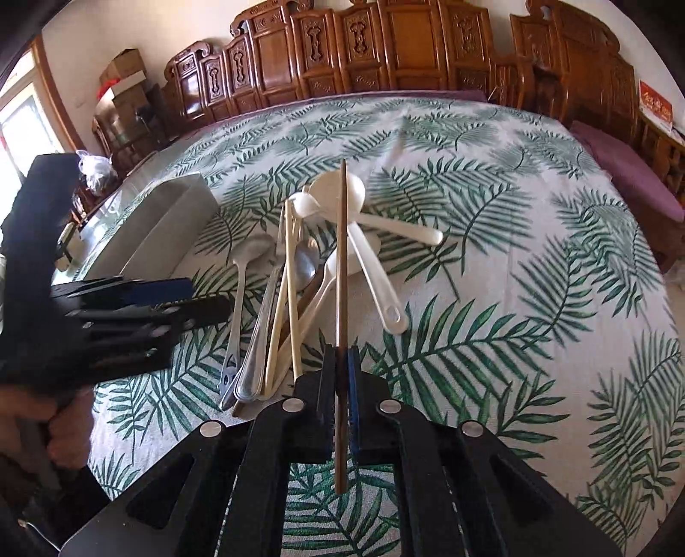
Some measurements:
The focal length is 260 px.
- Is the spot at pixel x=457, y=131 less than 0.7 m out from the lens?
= yes
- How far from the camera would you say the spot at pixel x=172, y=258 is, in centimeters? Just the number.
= 24.8
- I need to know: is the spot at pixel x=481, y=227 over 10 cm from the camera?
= yes
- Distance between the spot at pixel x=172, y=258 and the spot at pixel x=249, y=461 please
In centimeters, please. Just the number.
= 26.9
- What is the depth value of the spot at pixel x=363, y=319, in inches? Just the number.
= 6.9
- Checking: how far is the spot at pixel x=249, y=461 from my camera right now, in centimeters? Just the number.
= 5.0
